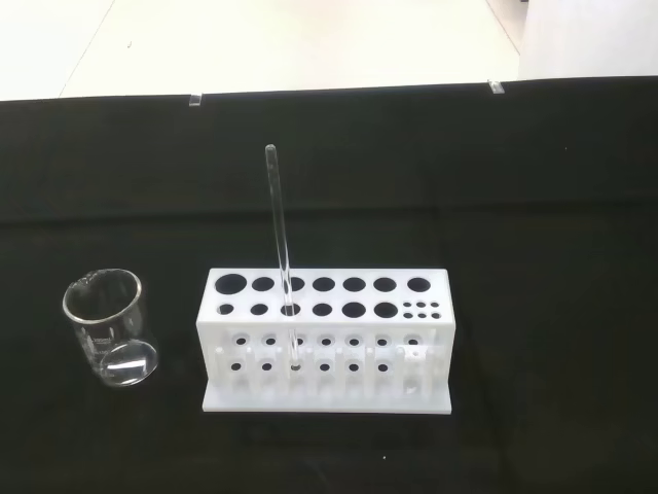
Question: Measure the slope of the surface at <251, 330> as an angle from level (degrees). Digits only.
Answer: 84

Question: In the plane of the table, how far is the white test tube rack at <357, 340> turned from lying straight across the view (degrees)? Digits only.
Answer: 2

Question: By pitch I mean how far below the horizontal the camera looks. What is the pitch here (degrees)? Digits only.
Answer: 41

